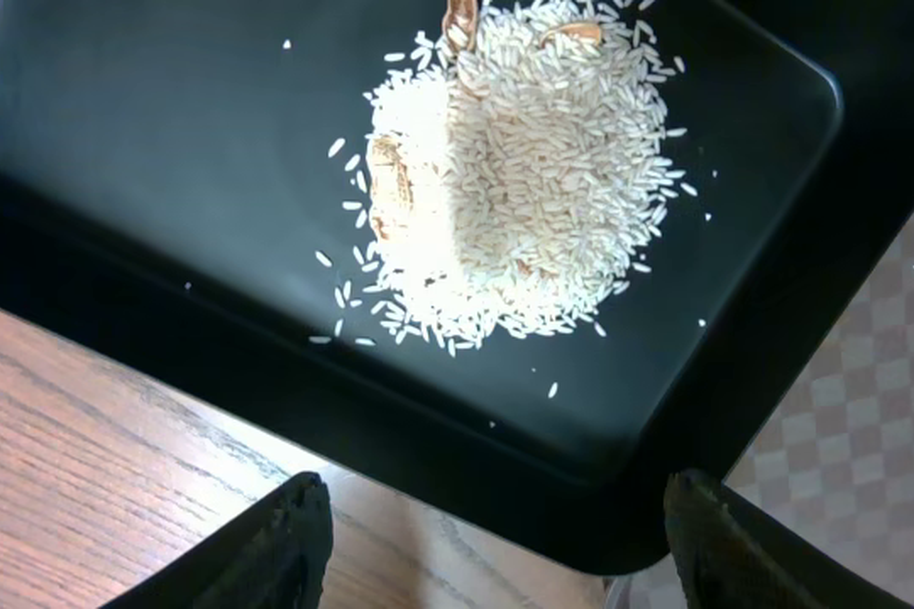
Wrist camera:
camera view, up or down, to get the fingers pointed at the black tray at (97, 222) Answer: Up
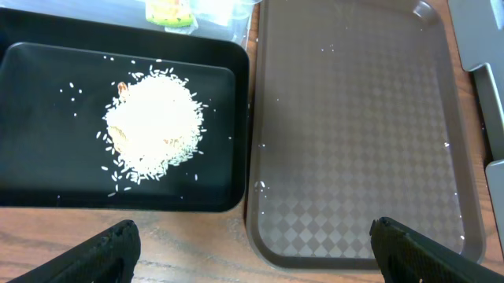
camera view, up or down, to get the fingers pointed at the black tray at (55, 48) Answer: Up
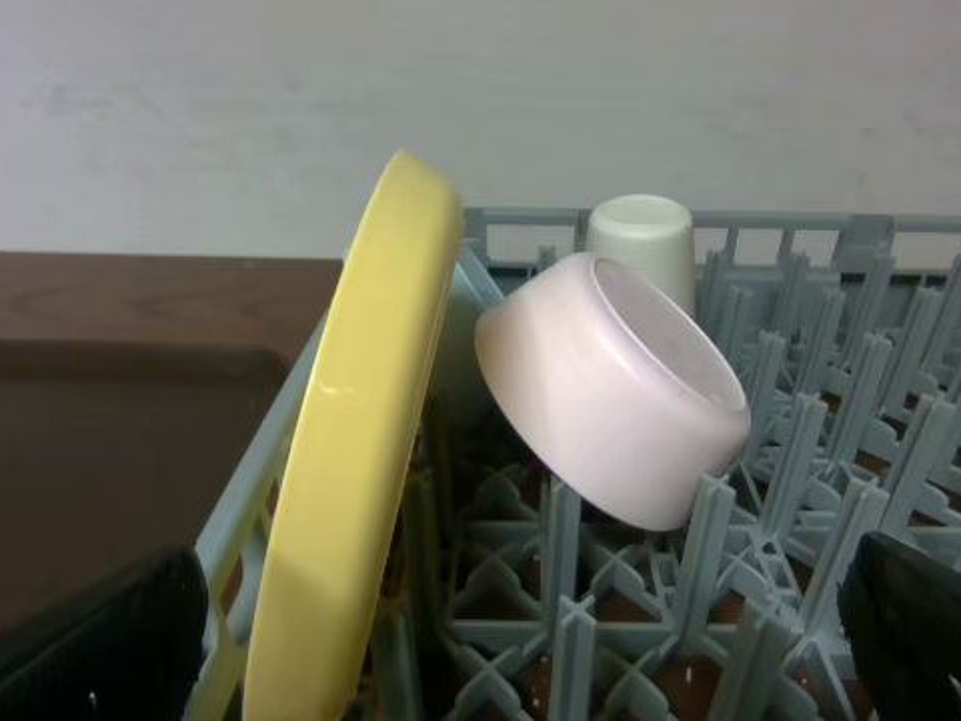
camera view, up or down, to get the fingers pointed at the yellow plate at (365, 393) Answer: Up
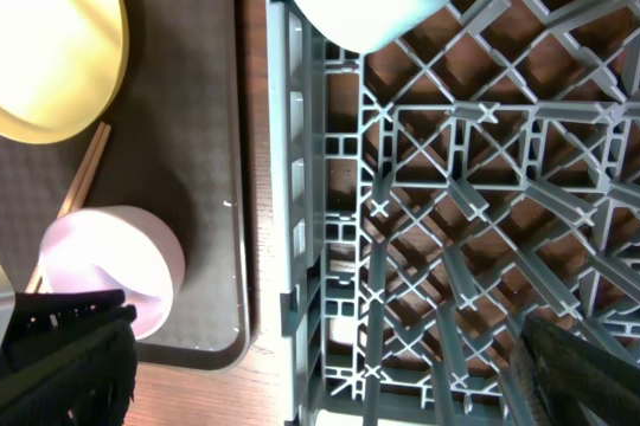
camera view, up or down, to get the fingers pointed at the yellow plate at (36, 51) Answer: Up
